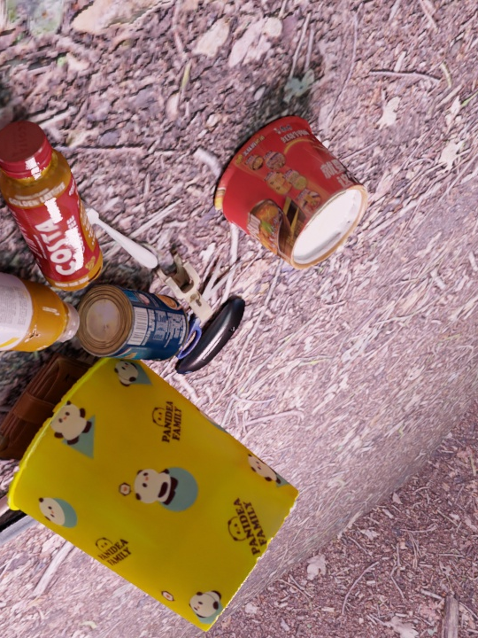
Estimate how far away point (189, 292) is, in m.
1.005
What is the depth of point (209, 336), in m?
1.078
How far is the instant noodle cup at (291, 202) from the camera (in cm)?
86.0
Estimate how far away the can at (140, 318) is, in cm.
86.3
